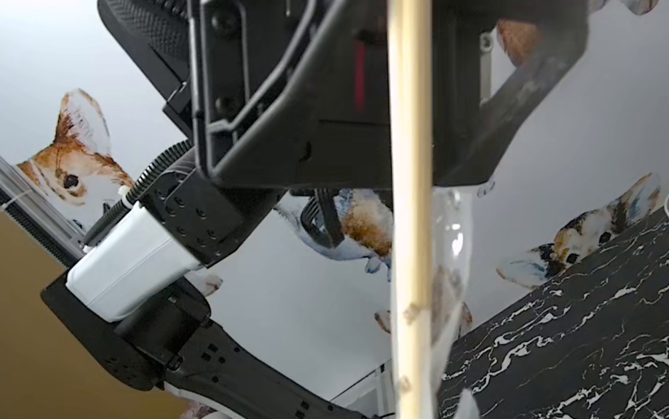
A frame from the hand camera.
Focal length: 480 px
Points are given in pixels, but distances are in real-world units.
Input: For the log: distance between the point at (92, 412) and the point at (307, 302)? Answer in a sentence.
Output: The distance separating the point at (92, 412) and the point at (307, 302) is roughly 52.7 cm.
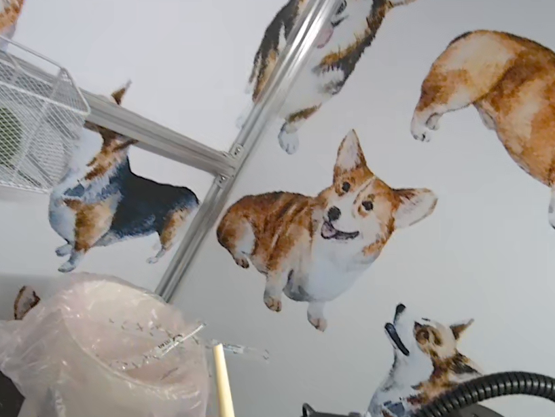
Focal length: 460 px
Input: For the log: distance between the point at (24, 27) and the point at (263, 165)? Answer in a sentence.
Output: The distance separating the point at (24, 27) and the point at (263, 165) is roughly 48.3 cm.
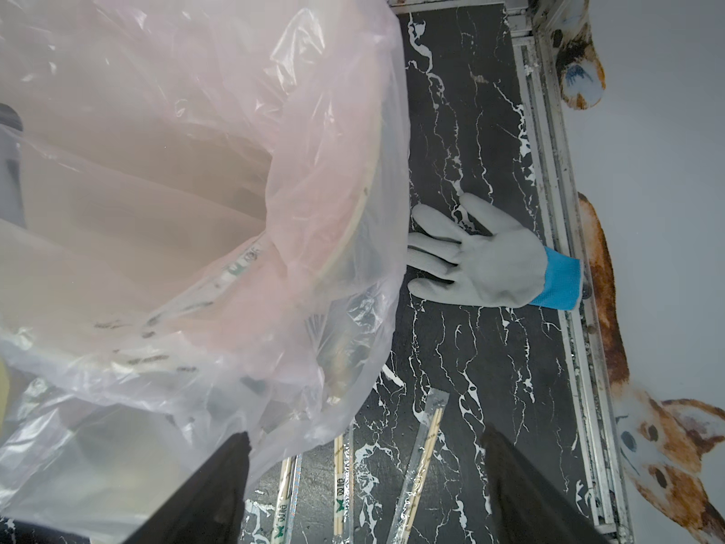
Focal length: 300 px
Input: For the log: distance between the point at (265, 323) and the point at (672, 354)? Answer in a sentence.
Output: The distance separating the point at (265, 323) and the point at (672, 354) is roughly 41.6 cm.
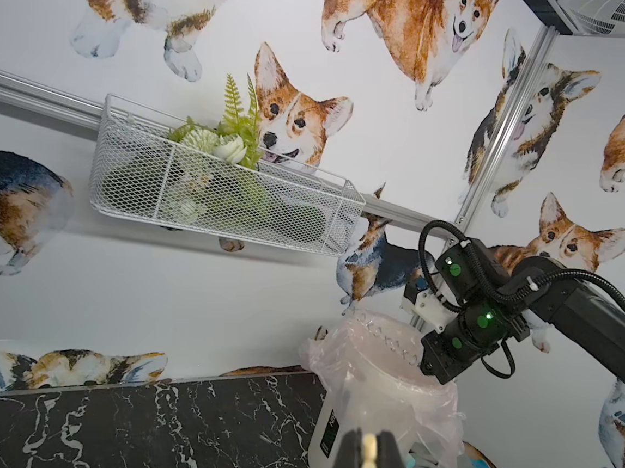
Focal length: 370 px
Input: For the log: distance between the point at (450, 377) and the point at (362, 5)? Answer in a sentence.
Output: The distance separating the point at (450, 377) and the point at (362, 5) is roughly 60.2 cm.
